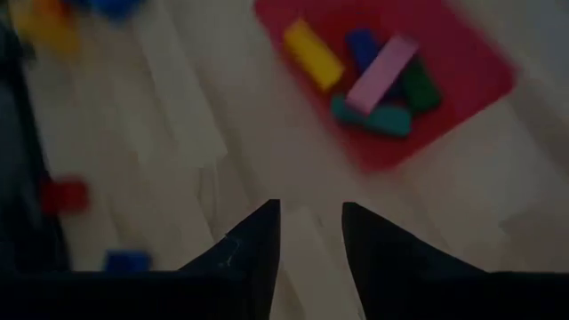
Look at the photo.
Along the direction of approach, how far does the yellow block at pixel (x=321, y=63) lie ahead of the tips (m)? Approx. 0.195 metres.
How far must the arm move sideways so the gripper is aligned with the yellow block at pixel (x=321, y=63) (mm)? Looks like 21 millimetres right.
